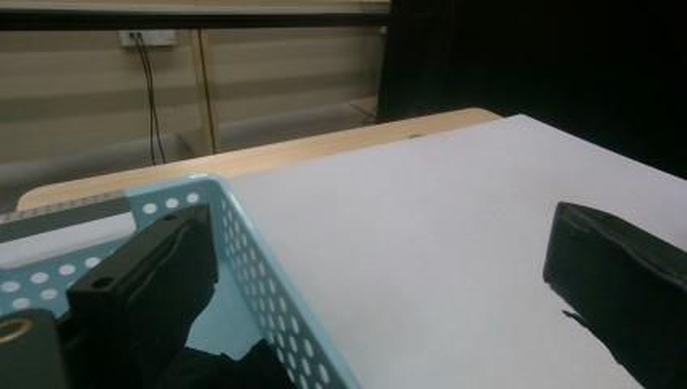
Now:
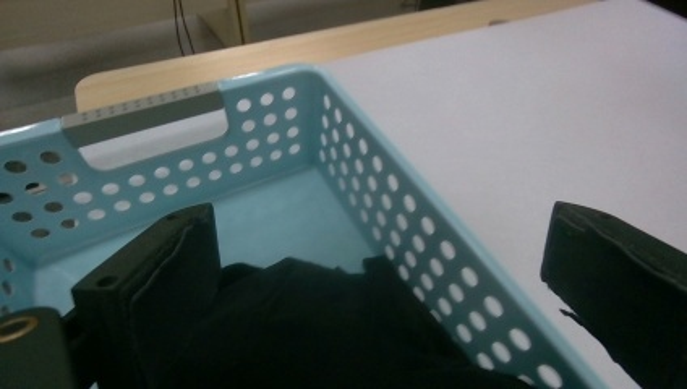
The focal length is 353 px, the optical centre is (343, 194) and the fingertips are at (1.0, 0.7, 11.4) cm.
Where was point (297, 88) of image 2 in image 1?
[200, 193]
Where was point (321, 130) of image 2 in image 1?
[224, 229]
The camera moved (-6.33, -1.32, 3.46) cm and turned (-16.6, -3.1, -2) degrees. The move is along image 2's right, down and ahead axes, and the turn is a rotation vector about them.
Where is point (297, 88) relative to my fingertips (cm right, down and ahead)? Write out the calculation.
Match in image 1: (200, 193)
Lens distortion: small
With the camera's turn undone = (200, 193) rotated by (16.6, 3.1, 2) degrees = (218, 84)
Parallax in x = 218 - 297 = -79 px
Pixels from centre = 218 - 343 = -125 px
Depth = (focal length * move right - pixels from centre * move ahead) / parallax = (353 * (-6.33) - (-125) * 3.46) / (-79) = (-2234.49 - (-432.5)) / (-79) = -1801.99 / (-79) = 22.8 cm
Right of the camera = (x - centre x) * depth / focal length = (297 - 343) * 22.8 / 353 = -3.0 cm
Down from the camera = (y - centre y) * depth / focal length = (88 - 194) * 22.8 / 353 = -6.8 cm
Offset = (right, down, depth) - fingertips = (-3.0, -6.8, 22.8) - (1.0, 0.7, 11.4) = (-4.0, -7.5, 11.4) cm
Between the fingers? no
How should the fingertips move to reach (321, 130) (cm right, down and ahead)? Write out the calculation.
Match in image 1: (224, 229)
Lens distortion: small
With the camera's turn undone = (224, 229) rotated by (16.6, 3.1, 2) degrees = (244, 122)
Parallax in x = 244 - 321 = -77 px
Pixels from centre = 244 - 343 = -99 px
Depth = (focal length * move right - pixels from centre * move ahead) / parallax = (353 * (-6.33) - (-99) * 3.46) / (-77) = (-2234.49 - (-342.54)) / (-77) = -1891.95 / (-77) = 24.6 cm
Right of the camera = (x - centre x) * depth / focal length = (321 - 343) * 24.6 / 353 = -1.5 cm
Down from the camera = (y - centre y) * depth / focal length = (130 - 194) * 24.6 / 353 = -4.5 cm
Offset = (right, down, depth) - fingertips = (-1.5, -4.5, 24.6) - (1.0, 0.7, 11.4) = (-2.5, -5.2, 13.2) cm
Between the fingers? no
